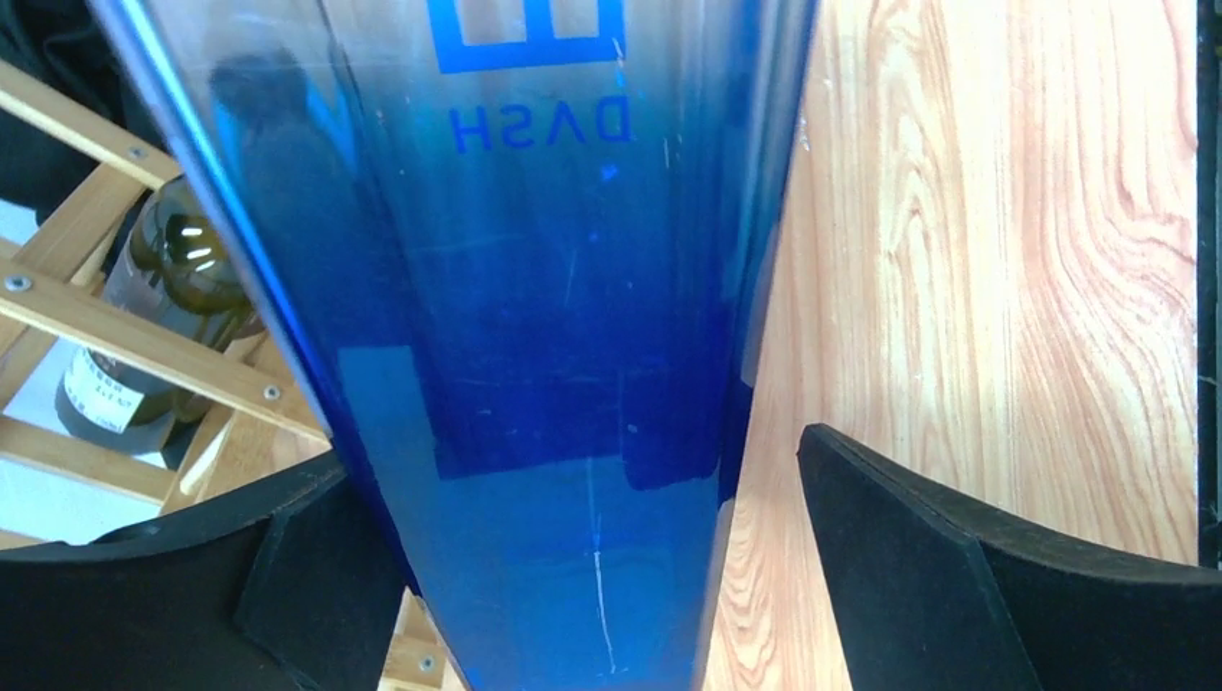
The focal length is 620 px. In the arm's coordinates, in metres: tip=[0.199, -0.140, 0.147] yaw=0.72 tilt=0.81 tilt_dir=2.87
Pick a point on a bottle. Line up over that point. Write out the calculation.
Bottle: pixel (172, 281)
Spot straight below the gripper: (619, 429)
Gap right in the picture ≈ -0.258 m
Gap up in the picture ≈ 0.017 m
Picture right, in the arm's axes = (cos(yaw), sin(yaw)) = (cos(0.72), sin(0.72)) = (0.752, 0.659)
Picture up, in the arm's axes = (-sin(yaw), cos(yaw)) = (-0.659, 0.752)
Move = gap right × picture right + gap up × picture up = -0.258 × (0.752, 0.659) + 0.017 × (-0.659, 0.752) = (-0.205, -0.157) m
Goal = tip + move = (0.199, -0.140) + (-0.205, -0.157) = (-0.006, -0.297) m
Distance to move = √((-0.205)² + (-0.157)²) = 0.258 m
Already lined up (within 0.02 m)? 0.258 ≥ 0.02, so no
